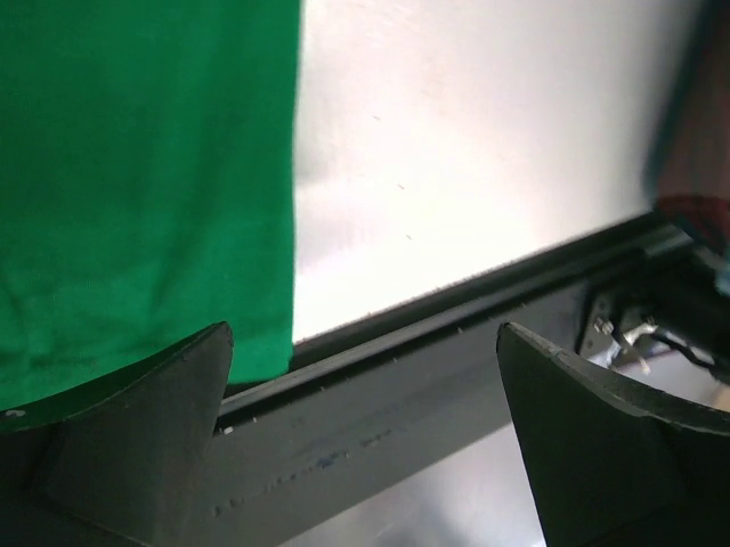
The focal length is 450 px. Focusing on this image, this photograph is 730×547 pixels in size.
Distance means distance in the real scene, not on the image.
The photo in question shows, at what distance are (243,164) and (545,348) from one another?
11.5cm

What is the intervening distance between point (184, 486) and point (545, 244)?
0.231m

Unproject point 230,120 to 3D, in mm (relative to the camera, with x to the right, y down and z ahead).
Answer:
(-43, -52, 148)

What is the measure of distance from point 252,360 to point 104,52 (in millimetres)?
133

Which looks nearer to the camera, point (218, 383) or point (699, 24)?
point (218, 383)

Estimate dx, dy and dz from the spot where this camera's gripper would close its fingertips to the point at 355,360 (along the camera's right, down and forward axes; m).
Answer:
(-0.001, 0.029, 0.099)

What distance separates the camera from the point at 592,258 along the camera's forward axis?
303 millimetres

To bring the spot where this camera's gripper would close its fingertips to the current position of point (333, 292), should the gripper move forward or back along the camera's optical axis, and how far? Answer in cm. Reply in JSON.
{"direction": "forward", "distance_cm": 6.4}

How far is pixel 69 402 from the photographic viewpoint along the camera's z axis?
81mm

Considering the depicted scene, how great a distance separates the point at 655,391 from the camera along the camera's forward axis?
87 millimetres

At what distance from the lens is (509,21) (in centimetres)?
17.8

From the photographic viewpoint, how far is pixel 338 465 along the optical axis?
29.0cm

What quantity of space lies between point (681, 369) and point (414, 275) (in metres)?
0.430

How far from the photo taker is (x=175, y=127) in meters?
0.142

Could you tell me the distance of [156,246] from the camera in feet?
0.530

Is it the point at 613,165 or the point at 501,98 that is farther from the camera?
the point at 613,165

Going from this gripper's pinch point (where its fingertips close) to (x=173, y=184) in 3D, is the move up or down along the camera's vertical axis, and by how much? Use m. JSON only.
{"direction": "up", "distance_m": 0.049}

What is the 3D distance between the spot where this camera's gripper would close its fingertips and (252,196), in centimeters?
6.3

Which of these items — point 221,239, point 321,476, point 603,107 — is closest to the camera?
point 221,239

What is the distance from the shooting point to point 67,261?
0.151 metres

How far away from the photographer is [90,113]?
130mm

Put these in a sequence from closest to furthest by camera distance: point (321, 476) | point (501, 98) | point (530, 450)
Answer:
point (530, 450)
point (501, 98)
point (321, 476)

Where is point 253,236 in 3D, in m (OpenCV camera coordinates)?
(-0.042, -0.016, 0.177)

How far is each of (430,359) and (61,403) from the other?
219 mm

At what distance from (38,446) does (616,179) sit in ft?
0.970

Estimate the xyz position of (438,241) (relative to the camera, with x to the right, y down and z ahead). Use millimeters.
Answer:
(40, -18, 226)
